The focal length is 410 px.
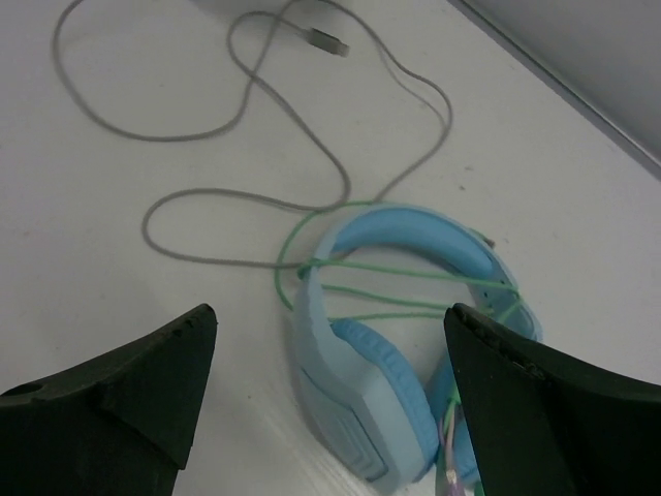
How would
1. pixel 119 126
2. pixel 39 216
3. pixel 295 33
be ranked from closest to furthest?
pixel 39 216
pixel 119 126
pixel 295 33

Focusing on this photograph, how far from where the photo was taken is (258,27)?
17.87 inches

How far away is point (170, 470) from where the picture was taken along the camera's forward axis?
107 mm

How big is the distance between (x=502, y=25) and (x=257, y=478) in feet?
1.965

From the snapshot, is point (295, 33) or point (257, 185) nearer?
point (257, 185)

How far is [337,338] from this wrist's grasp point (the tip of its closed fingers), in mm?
115

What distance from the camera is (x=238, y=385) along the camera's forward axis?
1.025 ft

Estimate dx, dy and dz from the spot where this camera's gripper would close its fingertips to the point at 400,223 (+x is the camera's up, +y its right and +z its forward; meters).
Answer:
(0.045, 0.054, 0.180)

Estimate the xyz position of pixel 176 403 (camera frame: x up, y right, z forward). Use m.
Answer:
(-0.042, -0.043, 0.110)

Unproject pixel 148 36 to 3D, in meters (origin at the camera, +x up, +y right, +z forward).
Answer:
(0.226, -0.198, 0.425)

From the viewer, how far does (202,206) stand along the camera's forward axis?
0.363m

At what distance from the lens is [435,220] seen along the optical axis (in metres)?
0.334

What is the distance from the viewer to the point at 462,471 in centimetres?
24.1

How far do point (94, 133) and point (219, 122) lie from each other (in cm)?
11.4

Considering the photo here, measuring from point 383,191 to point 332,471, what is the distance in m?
0.249

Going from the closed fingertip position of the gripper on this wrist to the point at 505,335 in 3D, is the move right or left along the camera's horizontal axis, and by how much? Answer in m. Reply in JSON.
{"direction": "right", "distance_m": 0.047}

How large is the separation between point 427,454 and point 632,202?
38.8 cm

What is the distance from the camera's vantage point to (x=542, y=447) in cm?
8.1

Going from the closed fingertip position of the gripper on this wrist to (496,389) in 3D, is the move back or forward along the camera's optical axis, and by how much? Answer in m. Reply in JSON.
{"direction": "back", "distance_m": 0.045}

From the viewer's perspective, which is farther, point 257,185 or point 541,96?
point 541,96

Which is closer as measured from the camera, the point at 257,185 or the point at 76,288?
the point at 76,288

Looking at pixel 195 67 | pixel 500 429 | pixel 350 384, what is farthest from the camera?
pixel 195 67

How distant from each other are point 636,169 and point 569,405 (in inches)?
20.32

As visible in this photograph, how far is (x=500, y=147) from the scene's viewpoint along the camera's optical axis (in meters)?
0.445

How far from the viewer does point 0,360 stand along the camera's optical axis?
11.54 inches

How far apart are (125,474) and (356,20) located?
20.38 inches

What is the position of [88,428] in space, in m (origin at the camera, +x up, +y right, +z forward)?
(-0.031, -0.044, 0.071)
